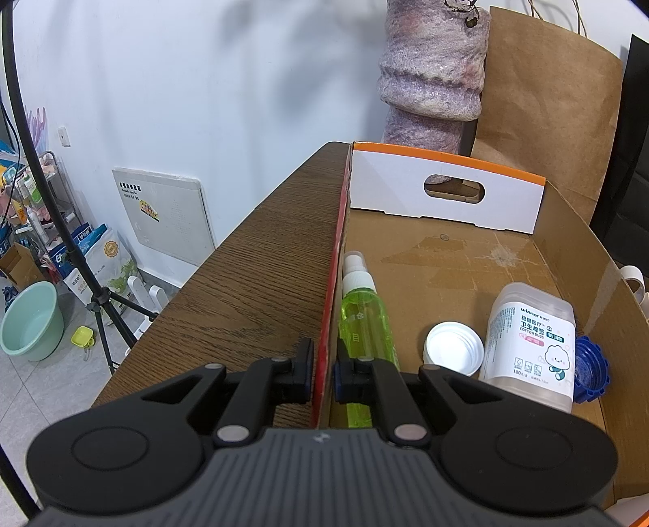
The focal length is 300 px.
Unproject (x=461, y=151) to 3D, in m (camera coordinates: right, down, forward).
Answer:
(0.193, -0.165, 0.369)

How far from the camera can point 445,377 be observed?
81 millimetres

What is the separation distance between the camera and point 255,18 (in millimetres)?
374

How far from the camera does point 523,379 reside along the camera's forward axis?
13.1 centimetres

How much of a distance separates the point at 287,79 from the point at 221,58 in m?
0.150

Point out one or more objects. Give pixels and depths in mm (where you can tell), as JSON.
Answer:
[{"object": "blue cap", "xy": [590, 371]}, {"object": "green spray bottle", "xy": [361, 320], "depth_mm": 183}, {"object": "white cap", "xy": [454, 351], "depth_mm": 183}, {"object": "cotton-bud tub", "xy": [531, 349], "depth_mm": 142}, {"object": "cardboard box", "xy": [331, 308]}]

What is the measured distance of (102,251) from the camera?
96.1 cm

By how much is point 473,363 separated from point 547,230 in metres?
0.198

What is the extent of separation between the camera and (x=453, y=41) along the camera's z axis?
0.224 metres

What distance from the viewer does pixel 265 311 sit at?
0.220m

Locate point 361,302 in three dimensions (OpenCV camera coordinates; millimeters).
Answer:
(24, 21, 193)

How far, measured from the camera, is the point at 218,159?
0.612 metres

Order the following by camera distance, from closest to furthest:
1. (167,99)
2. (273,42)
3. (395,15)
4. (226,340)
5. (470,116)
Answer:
(226,340) < (395,15) < (470,116) < (273,42) < (167,99)

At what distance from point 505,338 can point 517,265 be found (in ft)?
0.462

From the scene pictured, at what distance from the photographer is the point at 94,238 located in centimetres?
99.5

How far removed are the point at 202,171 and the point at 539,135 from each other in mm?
676

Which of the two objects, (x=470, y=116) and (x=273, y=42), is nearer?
(x=470, y=116)
